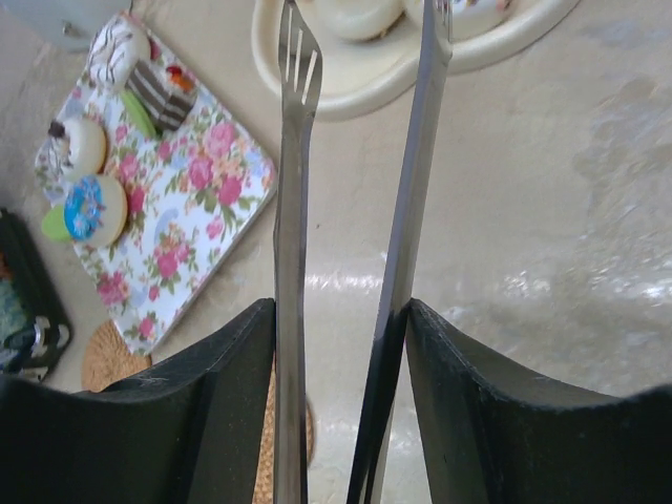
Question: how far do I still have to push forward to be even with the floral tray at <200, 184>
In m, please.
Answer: Roughly 0.195 m.

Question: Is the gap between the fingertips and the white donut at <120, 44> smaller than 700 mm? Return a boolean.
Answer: true

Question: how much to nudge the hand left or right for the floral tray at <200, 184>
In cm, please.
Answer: Just about 12.3 cm left.

